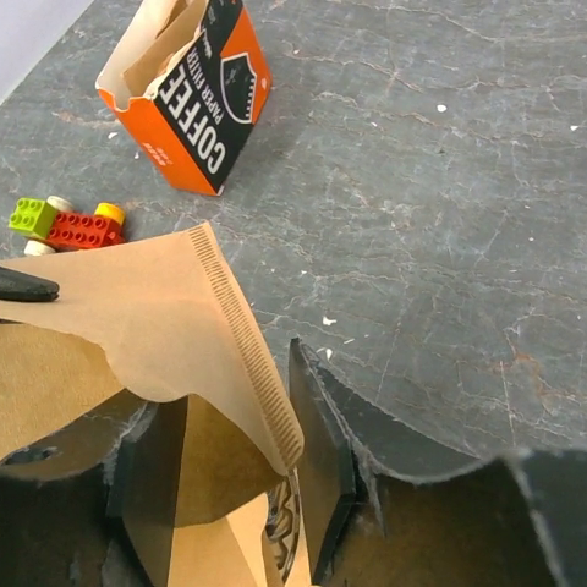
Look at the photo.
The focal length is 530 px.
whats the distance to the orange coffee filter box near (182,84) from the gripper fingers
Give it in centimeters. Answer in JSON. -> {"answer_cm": 29.6}
